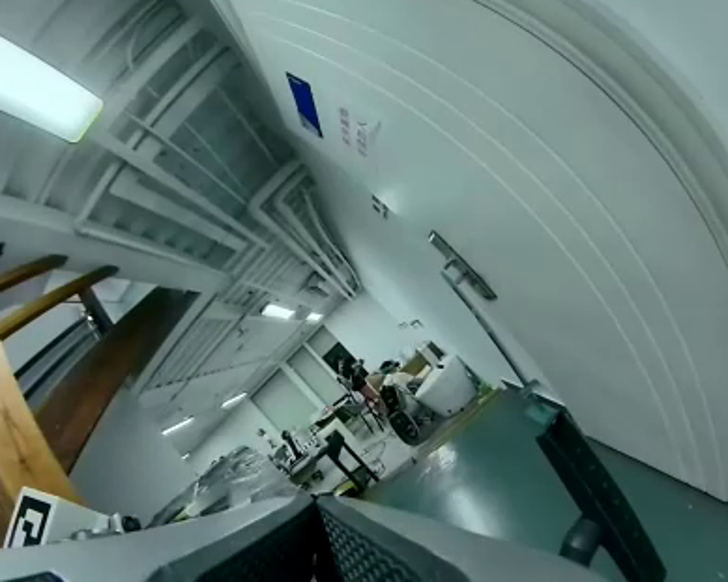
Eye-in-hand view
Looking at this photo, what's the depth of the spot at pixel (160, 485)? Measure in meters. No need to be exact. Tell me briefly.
Roughly 1.7 m from the viewpoint.
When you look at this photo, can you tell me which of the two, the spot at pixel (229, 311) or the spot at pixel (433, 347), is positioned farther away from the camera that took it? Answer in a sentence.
The spot at pixel (433, 347) lies farther out.
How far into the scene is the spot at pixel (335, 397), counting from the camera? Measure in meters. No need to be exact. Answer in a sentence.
Its depth is about 4.5 m.
